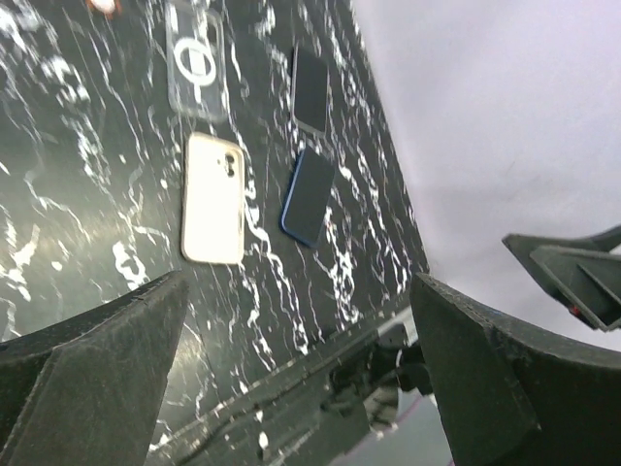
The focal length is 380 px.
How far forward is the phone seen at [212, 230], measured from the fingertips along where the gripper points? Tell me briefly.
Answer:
About 209 mm, forward only.
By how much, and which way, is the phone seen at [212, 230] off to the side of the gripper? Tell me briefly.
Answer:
About 106 mm left, I think.
